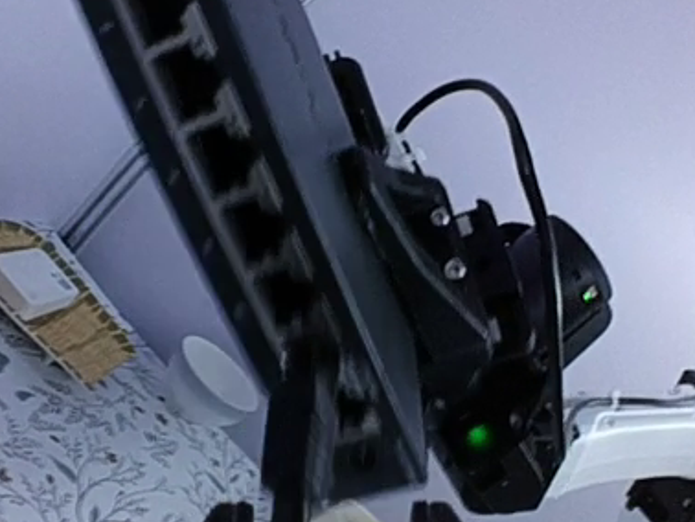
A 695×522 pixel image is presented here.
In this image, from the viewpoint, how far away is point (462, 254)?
0.219 metres

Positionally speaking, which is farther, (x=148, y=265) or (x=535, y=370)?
(x=148, y=265)

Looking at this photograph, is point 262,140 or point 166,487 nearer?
point 262,140

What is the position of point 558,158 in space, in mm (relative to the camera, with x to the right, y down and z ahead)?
(272, -128, 771)

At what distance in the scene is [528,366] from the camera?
310 millimetres

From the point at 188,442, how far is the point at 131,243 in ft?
1.020

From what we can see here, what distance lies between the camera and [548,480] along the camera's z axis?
326 mm

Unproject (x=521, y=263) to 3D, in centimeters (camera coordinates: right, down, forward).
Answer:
(8.7, 0.2, 30.5)

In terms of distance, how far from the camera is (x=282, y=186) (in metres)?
0.123

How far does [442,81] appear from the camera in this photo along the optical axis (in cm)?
79.4

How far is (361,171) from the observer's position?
0.584 feet

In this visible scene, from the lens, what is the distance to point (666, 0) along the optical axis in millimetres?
746

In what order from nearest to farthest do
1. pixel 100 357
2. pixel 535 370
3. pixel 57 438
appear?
pixel 535 370
pixel 57 438
pixel 100 357

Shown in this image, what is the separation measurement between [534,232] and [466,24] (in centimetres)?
56.9

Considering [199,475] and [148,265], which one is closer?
[199,475]

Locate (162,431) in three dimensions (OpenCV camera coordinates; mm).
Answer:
(-198, 186, 644)

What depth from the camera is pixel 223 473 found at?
2.215ft

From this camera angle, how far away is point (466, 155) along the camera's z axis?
2.583 feet

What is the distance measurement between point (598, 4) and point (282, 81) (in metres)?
0.787

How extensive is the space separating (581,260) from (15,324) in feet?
1.710

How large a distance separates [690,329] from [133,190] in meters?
0.782

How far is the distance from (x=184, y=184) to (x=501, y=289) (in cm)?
15.8

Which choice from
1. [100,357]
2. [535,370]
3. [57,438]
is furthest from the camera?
[100,357]
